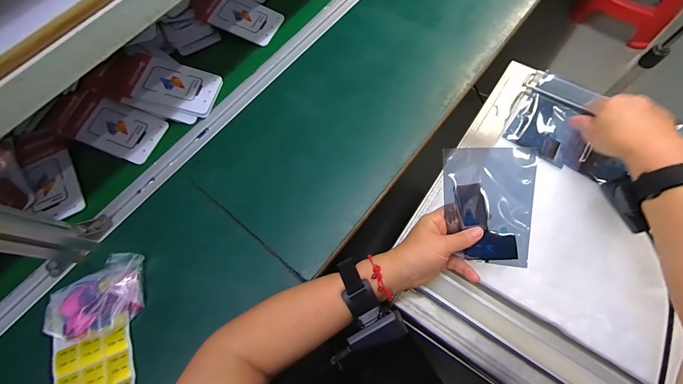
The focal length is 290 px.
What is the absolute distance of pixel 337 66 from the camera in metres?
0.514

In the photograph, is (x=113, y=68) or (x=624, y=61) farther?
(x=624, y=61)

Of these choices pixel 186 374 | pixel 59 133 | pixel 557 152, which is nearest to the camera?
pixel 186 374

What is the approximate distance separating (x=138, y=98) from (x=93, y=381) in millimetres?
421

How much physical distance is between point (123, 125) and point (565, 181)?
703 mm

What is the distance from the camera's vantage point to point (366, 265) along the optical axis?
35.8cm

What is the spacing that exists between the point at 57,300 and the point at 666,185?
2.441 ft

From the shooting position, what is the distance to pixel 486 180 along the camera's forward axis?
1.149 feet

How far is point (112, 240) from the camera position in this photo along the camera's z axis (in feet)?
1.453

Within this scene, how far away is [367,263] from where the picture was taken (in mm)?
361

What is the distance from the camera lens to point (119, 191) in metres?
0.473

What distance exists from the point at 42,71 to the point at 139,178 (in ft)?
0.673

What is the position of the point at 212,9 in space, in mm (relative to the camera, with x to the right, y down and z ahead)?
(-251, -357, 570)

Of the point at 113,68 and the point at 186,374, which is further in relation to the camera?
the point at 113,68

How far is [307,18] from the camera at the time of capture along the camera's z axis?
594 mm

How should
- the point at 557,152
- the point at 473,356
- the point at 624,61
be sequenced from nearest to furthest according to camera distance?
the point at 473,356
the point at 557,152
the point at 624,61

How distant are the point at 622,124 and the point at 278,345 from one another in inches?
18.70

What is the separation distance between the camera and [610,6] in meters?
1.336

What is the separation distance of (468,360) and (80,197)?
630 millimetres

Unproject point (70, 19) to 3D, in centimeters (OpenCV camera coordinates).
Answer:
(-27.5, -17.5, 29.6)

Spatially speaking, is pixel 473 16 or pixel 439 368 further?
pixel 439 368

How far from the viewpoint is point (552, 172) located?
43.3 centimetres

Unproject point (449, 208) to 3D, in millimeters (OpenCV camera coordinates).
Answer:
(137, 21, 369)
